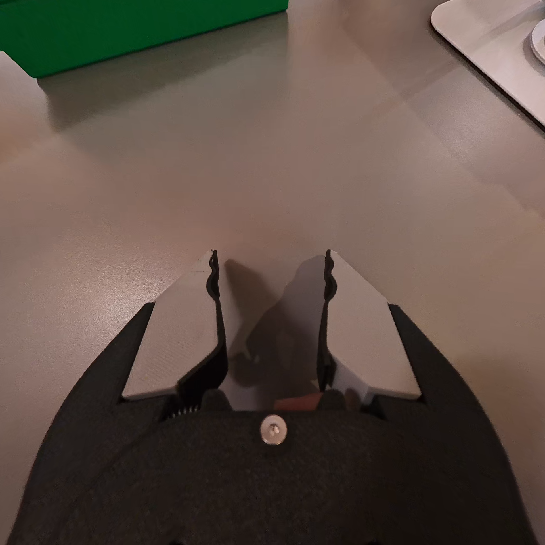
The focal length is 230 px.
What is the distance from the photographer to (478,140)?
0.601 ft

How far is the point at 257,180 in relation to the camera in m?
0.18

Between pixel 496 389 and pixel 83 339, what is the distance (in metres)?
0.26

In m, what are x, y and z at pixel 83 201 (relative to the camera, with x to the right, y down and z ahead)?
(-0.149, -0.056, 0.181)

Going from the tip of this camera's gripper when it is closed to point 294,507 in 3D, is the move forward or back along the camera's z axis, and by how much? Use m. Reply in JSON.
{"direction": "back", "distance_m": 0.113}

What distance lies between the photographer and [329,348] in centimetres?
7.2

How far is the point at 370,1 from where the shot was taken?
9.41 inches

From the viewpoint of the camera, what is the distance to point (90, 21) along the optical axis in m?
0.20

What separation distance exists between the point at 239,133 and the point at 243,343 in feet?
0.56

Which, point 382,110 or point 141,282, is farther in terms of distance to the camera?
point 382,110

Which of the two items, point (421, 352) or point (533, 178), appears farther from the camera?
point (533, 178)

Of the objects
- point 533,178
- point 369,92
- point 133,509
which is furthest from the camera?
point 369,92

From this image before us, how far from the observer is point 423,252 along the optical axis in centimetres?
15.8

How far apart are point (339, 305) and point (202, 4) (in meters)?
0.30

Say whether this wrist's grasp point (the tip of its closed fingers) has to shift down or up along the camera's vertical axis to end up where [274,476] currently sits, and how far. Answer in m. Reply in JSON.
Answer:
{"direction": "down", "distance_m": 0.053}

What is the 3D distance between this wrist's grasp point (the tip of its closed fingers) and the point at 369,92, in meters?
0.18

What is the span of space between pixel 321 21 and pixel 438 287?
28.4 cm

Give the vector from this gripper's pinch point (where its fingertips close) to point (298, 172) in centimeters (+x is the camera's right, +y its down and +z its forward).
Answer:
(2.1, -6.5, 2.9)

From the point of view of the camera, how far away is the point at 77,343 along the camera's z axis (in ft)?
0.49

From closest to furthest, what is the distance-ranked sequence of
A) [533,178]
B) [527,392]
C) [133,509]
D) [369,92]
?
[133,509], [527,392], [533,178], [369,92]

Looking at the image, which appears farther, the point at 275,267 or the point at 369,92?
the point at 369,92

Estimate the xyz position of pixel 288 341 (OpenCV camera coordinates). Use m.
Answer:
(0.010, 0.044, 0.145)

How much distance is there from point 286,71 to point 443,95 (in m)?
0.14

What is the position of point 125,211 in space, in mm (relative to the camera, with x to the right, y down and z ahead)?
(-114, -48, 177)

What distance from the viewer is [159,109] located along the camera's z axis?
8.11 inches

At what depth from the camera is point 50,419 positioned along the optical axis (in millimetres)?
137

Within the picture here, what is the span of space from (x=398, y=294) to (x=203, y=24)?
308 millimetres
